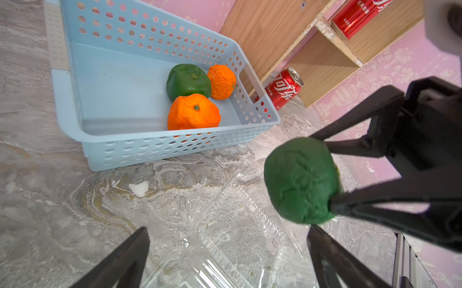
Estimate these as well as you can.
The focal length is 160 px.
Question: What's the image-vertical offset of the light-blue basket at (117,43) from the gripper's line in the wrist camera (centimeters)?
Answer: 10.3 up

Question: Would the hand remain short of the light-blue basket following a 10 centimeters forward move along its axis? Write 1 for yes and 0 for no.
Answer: 1

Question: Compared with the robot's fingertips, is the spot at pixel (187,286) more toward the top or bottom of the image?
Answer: bottom

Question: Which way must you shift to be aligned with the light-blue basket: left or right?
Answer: left

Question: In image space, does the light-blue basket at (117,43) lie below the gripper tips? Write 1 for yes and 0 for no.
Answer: 0

